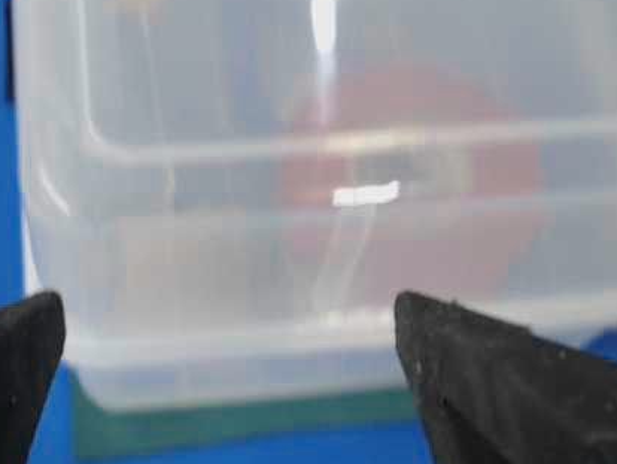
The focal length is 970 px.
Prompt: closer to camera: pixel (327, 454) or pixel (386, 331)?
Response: Pixel (386, 331), it seems.

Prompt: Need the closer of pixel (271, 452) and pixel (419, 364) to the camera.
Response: Pixel (419, 364) is closest.

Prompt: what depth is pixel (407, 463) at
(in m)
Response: 0.323 m or so.

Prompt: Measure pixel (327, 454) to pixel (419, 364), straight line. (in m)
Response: They're about 0.187 m apart.

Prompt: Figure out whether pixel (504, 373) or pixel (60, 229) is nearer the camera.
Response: Pixel (504, 373) is closer.

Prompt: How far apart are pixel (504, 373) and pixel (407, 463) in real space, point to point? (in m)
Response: Roughly 0.222 m.

